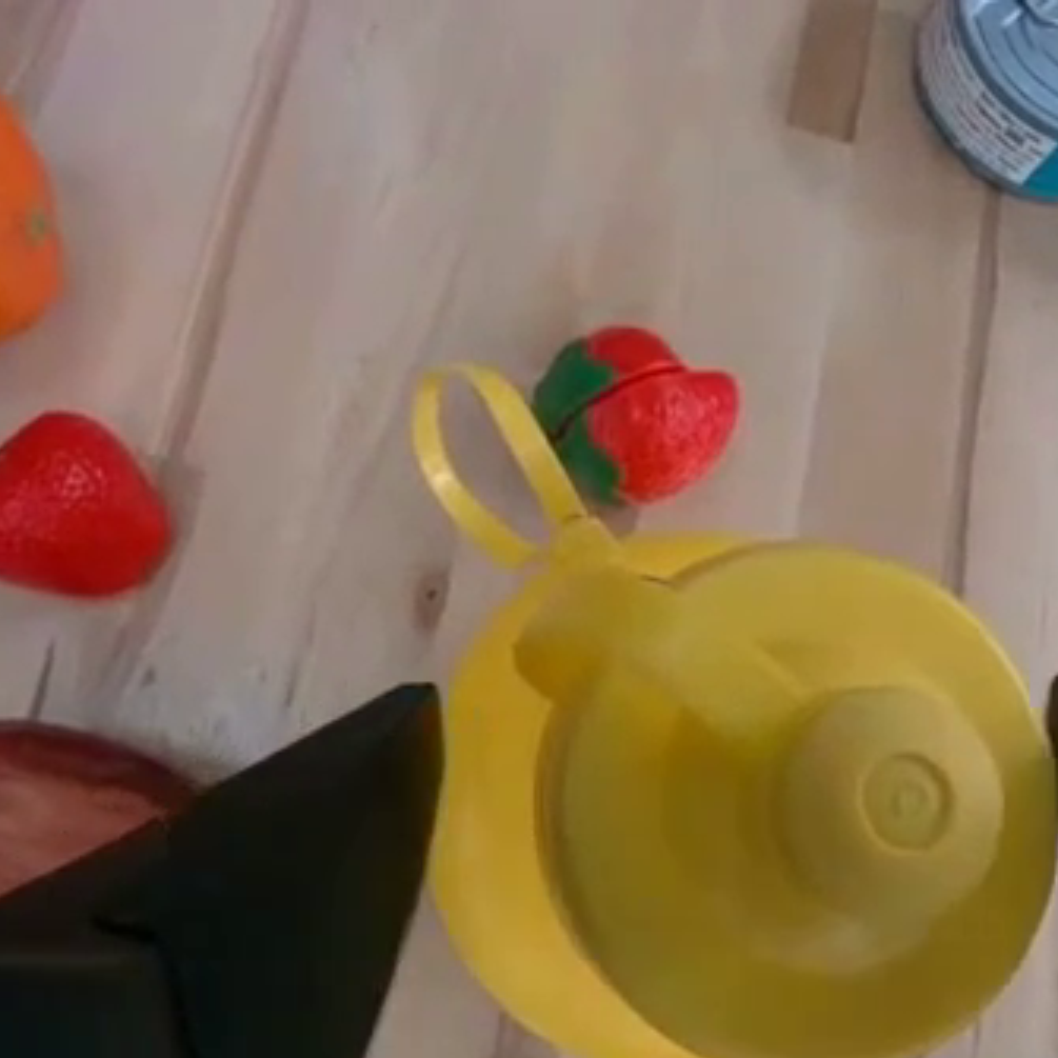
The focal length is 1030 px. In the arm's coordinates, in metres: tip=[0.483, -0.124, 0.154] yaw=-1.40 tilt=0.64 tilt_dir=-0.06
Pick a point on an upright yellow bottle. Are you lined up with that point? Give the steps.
Upright yellow bottle: pixel (740, 787)
Going straight down, the gripper lands at: (771, 737)
Error right in the image ~ -0.010 m
Error up in the image ~ -0.006 m
Image right, in the arm's axes = (cos(yaw), sin(yaw)) = (cos(-1.40), sin(-1.40)) = (0.170, -0.985)
Image up, in the arm's axes = (-sin(yaw), cos(yaw)) = (0.985, 0.170)
Move = error right * image right + error up * image up = -0.010 * (0.170, -0.985) + (-0.006) * (0.985, 0.170) = (-0.008, 0.009) m
Target = tip + move = (0.483, -0.124) + (-0.008, 0.009) = (0.475, -0.115) m
Length of the move = sqrt((-0.008)**2 + 0.009**2) = 0.012 m
Lined up (within 0.02 m)? 0.012 < 0.02, so yes
